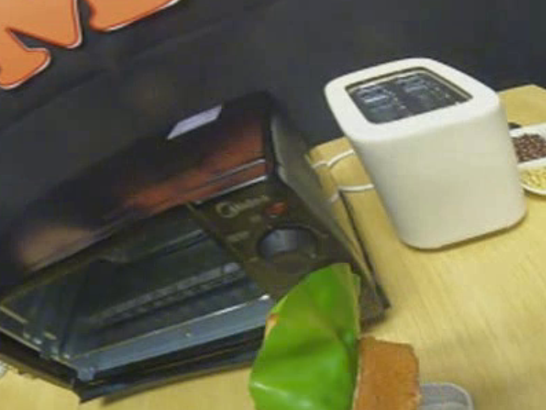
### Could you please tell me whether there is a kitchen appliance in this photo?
Yes, there is a kitchen appliance in this photo.

### Depth check: is the spot at (x=238, y=409) in front of the spot at (x=94, y=363) from the camera's point of view? Return a boolean.
True

### Does the camera see the spot at (x=234, y=246) at a greater distance than the white pop-up toaster at (x=431, y=157)? Return a boolean.
False

### Determine whether the spot at (x=286, y=187) is positioned farther from the camera than the spot at (x=191, y=85). Return a boolean.
False

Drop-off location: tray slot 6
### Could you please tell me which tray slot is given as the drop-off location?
The drop-off location is tray slot 6.

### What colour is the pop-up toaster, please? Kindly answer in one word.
White

### Can you tell if the spot at (x=509, y=363) is closer to the camera than the spot at (x=394, y=255)? Return a boolean.
True

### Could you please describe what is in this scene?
A dark toaster oven and a white pop-up toaster stand on a light wooden surface in front of a dark backdrop. At the bottom there is a bright green, leaf-like item beside a brown, bread-like piece. Part of a dish with small brown and yellow pieces is visible at the right edge.

